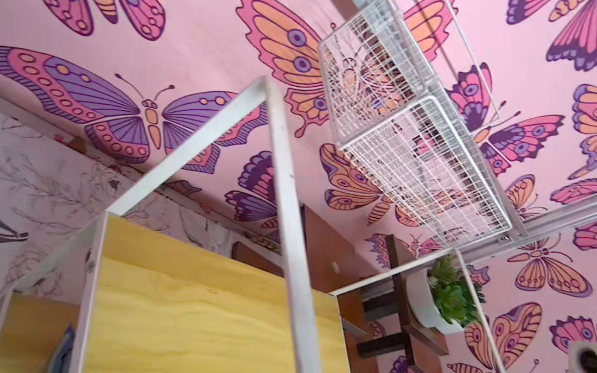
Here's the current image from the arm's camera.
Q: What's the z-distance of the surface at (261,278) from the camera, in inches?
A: 13 inches.
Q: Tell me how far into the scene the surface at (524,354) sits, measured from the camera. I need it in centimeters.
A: 74 centimeters.
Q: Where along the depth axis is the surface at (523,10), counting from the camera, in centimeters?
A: 45 centimeters.
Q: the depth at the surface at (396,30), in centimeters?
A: 38 centimeters.
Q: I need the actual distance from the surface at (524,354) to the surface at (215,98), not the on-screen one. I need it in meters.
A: 0.75 meters.
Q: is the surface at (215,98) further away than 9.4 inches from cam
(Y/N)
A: Y.
